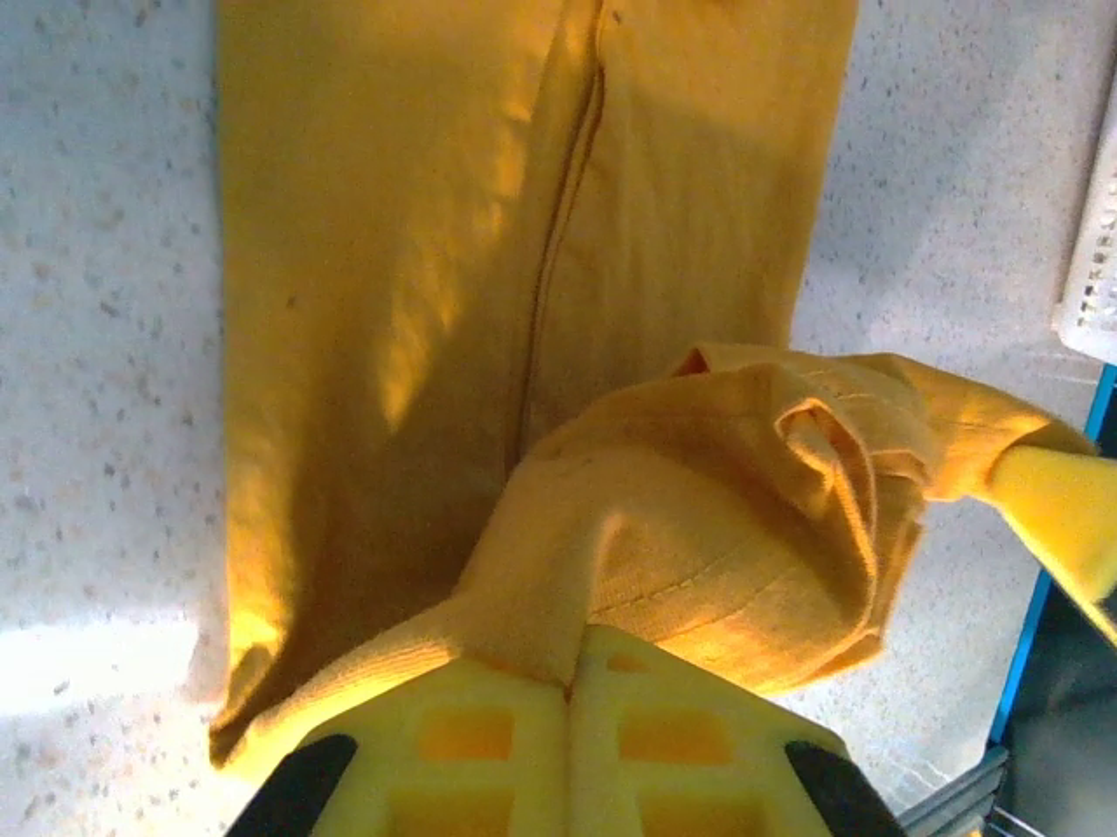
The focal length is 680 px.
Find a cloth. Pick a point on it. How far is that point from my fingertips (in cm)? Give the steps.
Where the fingertips would meet: at (567, 667), depth ≈ 9.3 cm
Cloth: at (498, 204), depth ≈ 19.7 cm
Ahead = object depth - fingertip depth = 19.7 - 9.3 = 10.4 cm
Right of the fingertips ≈ -1.9 cm
Down from the fingertips ≈ -9.6 cm
Straight-line distance = √(ahead² + right² + down²) = √(10.4² + (-1.9)² + (-9.6)²) = 14.3 cm
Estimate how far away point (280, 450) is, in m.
0.17
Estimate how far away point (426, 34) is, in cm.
17.1
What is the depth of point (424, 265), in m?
0.19
